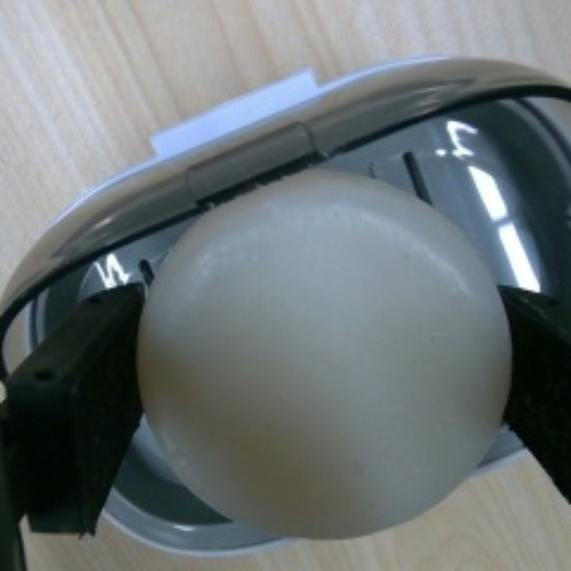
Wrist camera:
The white soap at (x=324, y=358) — how wide is it in reality? Use a full sentence. The width of the white soap at (x=324, y=358) is 5.7 centimetres.
How far does the camera sit from the white soap at (x=324, y=358)? Use a full sentence. The camera's distance to the white soap at (x=324, y=358) comes out to 7.5 centimetres.
